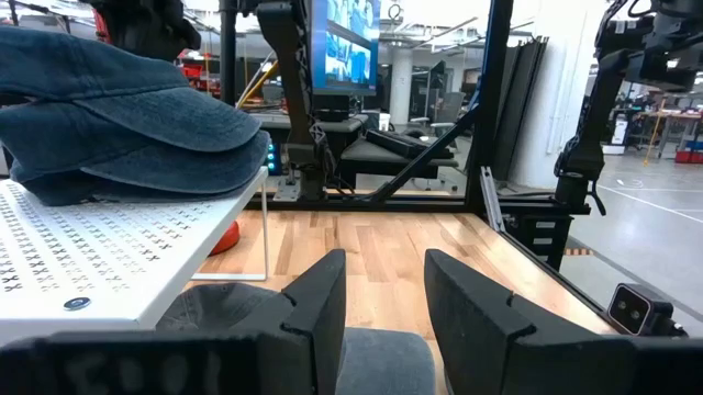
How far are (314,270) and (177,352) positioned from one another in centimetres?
5.4

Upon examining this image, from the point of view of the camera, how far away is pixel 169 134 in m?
0.257

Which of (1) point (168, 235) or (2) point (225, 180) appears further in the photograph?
(2) point (225, 180)

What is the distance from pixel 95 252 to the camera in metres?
0.183

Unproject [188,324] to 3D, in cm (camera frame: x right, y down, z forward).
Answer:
(-13.0, 9.7, 27.6)

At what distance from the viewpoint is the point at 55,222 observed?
0.714 ft

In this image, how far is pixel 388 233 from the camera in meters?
0.634

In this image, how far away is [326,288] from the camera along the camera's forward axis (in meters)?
0.078

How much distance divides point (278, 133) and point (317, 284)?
840 mm

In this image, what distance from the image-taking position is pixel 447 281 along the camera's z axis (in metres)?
0.085

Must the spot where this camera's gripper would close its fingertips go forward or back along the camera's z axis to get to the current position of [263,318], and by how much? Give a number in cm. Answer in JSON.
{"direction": "back", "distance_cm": 4.5}

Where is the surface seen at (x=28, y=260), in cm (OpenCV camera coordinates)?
(-16.0, 3.0, 17.2)

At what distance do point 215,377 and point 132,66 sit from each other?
0.289 m

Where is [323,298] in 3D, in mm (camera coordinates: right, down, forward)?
(-6, 20, 72)

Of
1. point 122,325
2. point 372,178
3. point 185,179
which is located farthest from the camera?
point 372,178

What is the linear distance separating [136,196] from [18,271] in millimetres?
97

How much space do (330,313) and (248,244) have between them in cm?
50.3

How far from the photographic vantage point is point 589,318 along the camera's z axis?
0.427 m

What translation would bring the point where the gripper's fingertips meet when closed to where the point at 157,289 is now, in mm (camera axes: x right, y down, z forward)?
(-96, 20, 45)

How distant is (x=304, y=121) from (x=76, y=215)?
443 millimetres

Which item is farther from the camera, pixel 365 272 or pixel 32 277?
pixel 365 272

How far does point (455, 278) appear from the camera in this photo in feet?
0.270

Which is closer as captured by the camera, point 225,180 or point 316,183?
point 225,180

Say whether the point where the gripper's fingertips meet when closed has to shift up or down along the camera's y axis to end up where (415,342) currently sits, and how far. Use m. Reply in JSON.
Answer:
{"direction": "down", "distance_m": 0.102}

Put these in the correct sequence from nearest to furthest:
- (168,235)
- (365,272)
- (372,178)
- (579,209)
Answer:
1. (168,235)
2. (365,272)
3. (579,209)
4. (372,178)

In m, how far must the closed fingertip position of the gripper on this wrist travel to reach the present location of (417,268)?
0.428

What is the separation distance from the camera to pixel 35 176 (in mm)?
229
